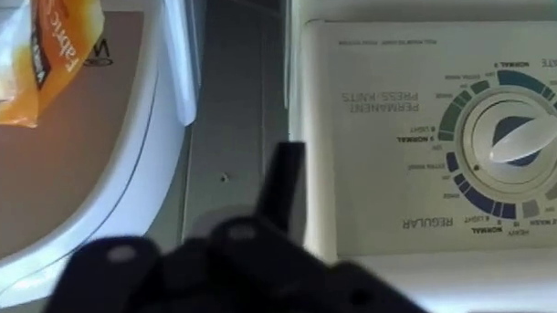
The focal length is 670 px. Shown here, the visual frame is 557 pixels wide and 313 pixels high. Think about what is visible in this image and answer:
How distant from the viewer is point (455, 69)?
0.414m

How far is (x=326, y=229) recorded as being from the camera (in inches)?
15.65

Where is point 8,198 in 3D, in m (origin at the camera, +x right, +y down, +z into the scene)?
(-0.150, 0.022, 0.403)

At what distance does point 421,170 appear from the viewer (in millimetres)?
406

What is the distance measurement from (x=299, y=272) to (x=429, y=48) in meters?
0.341

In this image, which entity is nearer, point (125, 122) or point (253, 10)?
point (125, 122)

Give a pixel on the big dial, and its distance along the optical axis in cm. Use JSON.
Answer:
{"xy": [511, 142], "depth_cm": 38.1}

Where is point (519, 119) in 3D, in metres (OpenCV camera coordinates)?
(0.149, -0.022, 0.401)

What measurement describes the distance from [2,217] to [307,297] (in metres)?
0.347

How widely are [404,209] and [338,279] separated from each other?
316mm

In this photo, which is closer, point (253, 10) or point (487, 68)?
point (487, 68)

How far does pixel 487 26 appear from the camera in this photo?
1.399 feet

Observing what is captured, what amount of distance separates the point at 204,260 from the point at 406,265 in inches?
11.73

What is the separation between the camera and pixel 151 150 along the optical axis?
443 mm

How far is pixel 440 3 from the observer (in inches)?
17.31

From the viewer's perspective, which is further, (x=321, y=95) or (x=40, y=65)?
(x=321, y=95)

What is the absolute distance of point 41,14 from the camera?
31.8 centimetres

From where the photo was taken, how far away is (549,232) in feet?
1.334
